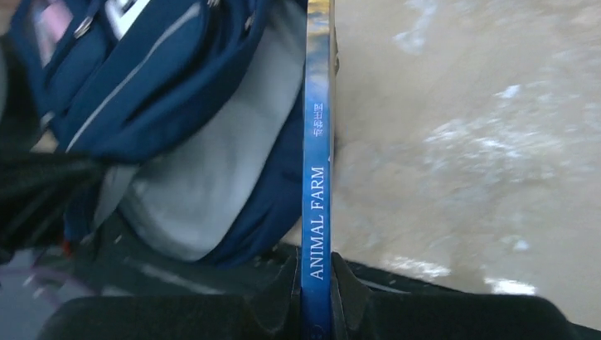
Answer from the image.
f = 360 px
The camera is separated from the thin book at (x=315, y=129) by 11.6cm.
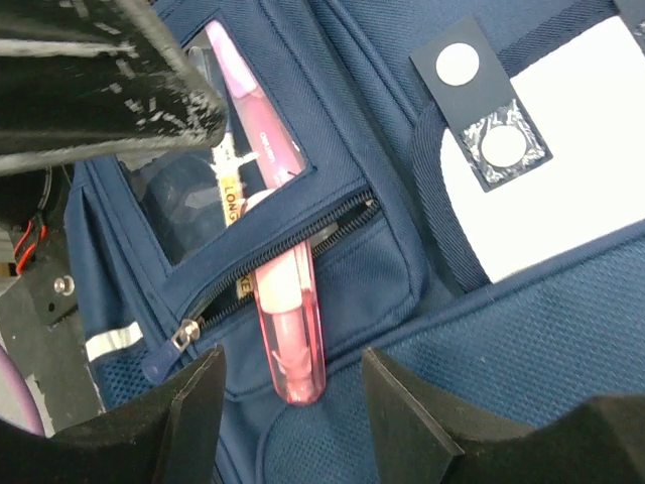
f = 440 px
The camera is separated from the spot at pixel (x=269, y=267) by 17.0cm.
